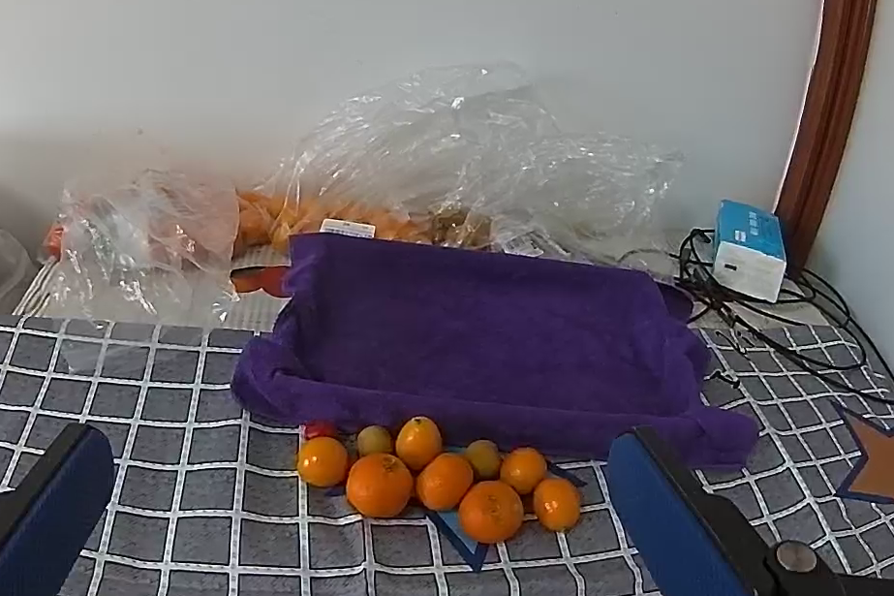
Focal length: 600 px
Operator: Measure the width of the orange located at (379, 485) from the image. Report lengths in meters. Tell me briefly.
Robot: Approximately 0.041 m.
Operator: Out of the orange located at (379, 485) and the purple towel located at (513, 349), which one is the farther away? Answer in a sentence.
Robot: The purple towel is more distant.
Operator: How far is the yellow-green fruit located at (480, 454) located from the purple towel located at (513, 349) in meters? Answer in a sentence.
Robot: It comes to 0.139 m.
